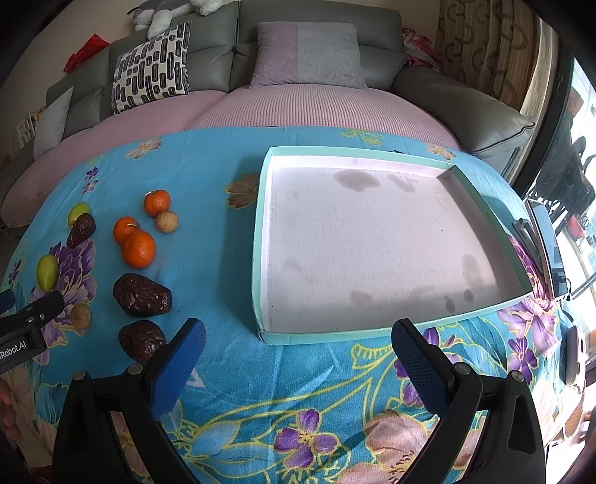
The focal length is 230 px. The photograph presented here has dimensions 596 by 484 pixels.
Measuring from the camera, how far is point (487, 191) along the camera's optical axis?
0.297 metres

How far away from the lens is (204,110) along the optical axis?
1.987ft

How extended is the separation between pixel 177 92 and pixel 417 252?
95.6 cm

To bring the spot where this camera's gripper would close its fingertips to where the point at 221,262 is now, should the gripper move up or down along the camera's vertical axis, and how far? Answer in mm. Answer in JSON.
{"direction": "up", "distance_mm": 31}

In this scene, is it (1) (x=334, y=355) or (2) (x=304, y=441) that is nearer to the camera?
(2) (x=304, y=441)

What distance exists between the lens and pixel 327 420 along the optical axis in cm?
12.4

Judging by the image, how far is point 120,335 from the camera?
0.439 ft

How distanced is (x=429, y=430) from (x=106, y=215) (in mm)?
439

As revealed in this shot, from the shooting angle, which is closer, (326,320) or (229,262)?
(326,320)

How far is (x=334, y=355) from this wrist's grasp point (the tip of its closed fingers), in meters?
0.053

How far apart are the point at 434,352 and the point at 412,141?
449 millimetres

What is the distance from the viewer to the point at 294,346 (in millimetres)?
161

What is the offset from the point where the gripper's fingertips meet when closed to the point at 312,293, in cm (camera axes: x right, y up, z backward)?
(1.1, 0.6, -5.4)

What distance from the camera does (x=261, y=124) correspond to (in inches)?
16.86

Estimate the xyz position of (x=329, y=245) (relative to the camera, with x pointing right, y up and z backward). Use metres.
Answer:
(0.030, 0.009, -0.213)

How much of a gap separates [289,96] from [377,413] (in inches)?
25.81

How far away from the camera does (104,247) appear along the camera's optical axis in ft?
0.677

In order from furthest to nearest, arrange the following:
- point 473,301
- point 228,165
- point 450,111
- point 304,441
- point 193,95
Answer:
point 193,95 > point 450,111 > point 228,165 > point 473,301 > point 304,441

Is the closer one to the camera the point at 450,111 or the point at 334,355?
the point at 334,355

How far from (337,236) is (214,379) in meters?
0.167

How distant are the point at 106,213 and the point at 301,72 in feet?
2.340

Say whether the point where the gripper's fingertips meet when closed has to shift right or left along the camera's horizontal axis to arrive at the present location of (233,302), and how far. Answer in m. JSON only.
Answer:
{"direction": "left", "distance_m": 0.052}

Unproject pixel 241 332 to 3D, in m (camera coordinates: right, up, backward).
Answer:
(-0.042, -0.058, -0.163)

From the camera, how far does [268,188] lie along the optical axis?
244mm

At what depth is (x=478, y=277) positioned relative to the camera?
7.60 inches

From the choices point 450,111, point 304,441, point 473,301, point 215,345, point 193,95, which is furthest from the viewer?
point 193,95

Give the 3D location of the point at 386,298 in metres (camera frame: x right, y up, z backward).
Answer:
(0.076, -0.036, -0.182)
